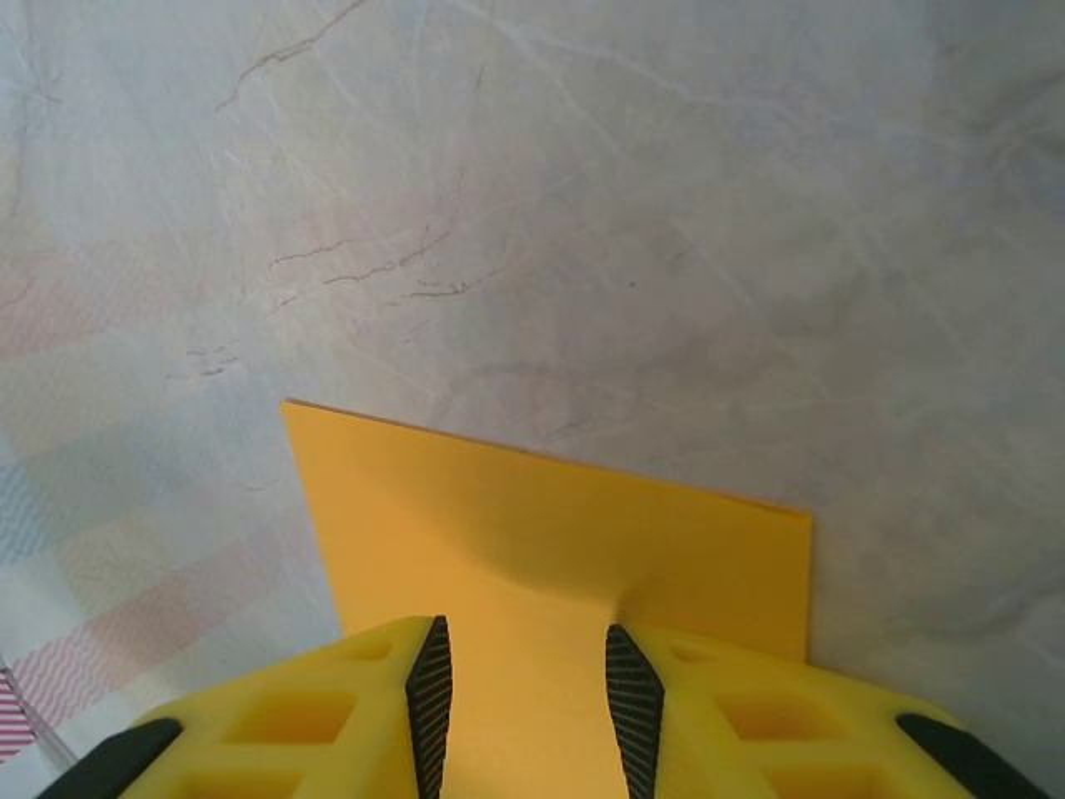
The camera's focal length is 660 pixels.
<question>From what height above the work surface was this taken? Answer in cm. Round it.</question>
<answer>6 cm</answer>
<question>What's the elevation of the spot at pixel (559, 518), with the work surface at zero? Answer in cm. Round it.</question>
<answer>0 cm</answer>
